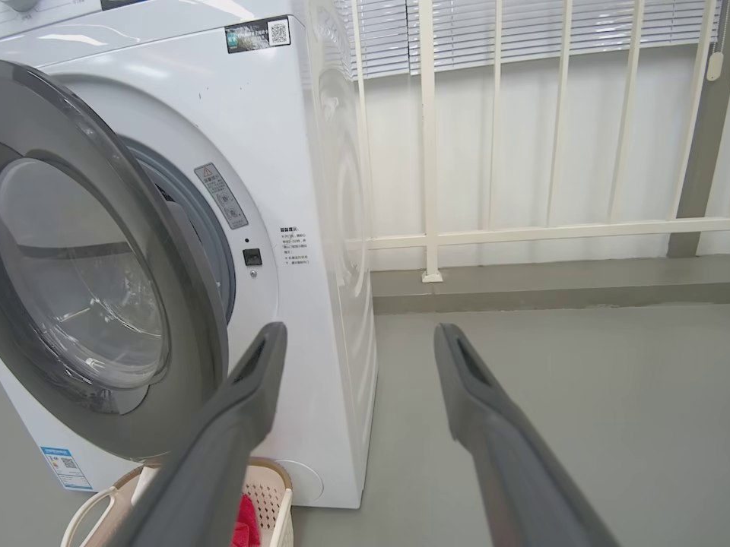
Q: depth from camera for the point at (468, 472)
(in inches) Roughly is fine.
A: around 28 in
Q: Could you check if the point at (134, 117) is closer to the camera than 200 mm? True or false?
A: false
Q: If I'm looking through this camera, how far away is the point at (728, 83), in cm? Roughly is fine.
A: around 128 cm
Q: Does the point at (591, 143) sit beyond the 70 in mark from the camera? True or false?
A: false
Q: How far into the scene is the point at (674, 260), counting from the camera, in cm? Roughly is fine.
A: around 147 cm
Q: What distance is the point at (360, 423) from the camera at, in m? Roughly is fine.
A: around 0.66 m
